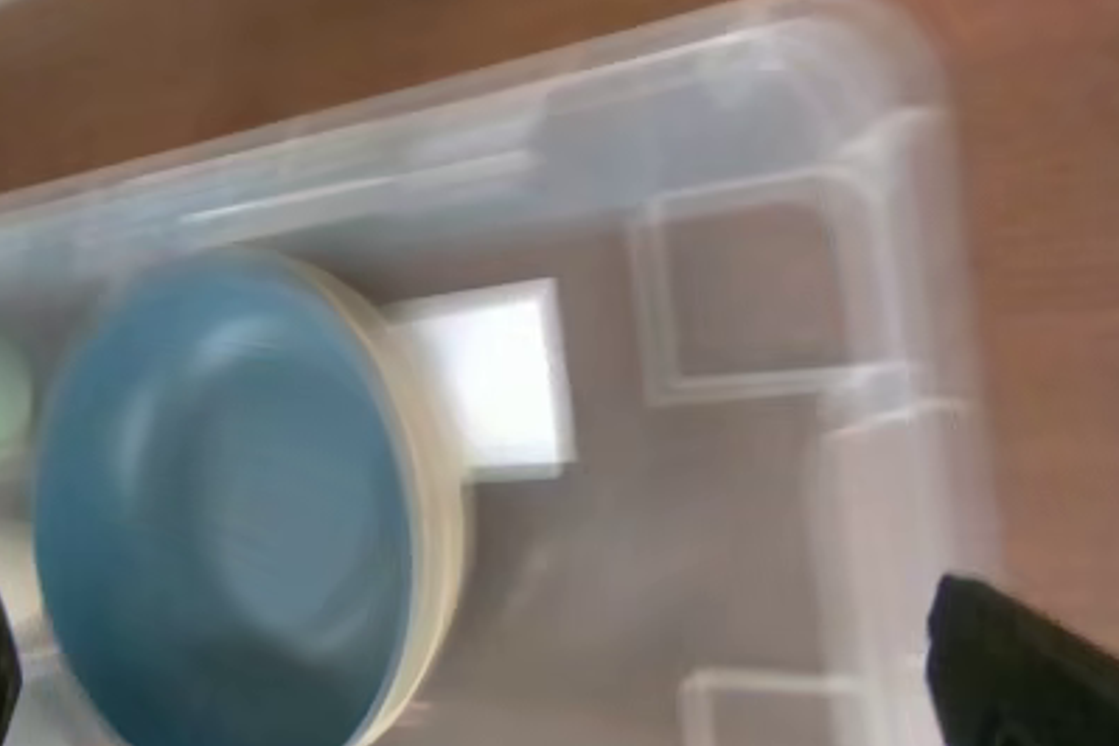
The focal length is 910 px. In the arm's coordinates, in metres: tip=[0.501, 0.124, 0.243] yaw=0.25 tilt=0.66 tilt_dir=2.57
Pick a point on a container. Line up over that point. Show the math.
Container: pixel (691, 169)
Going straight down, the gripper lands at: (785, 427)
Error right in the picture ≈ -0.032 m
Error up in the picture ≈ 0.093 m
Picture right, in the arm's axes = (cos(yaw), sin(yaw)) = (cos(0.25), sin(0.25)) = (0.969, 0.247)
Picture up, in the arm's axes = (-sin(yaw), cos(yaw)) = (-0.247, 0.969)
Move = error right · picture right + error up · picture up = -0.032 · (0.969, 0.247) + 0.093 · (-0.247, 0.969) = (-0.054, 0.082) m
New position = tip + move = (0.501, 0.124) + (-0.054, 0.082) = (0.447, 0.206) m
Length of the move = √((-0.054)² + 0.082²) = 0.098 m
Lined up before the move (within 0.02 m)? 0.098 ≥ 0.02, so no
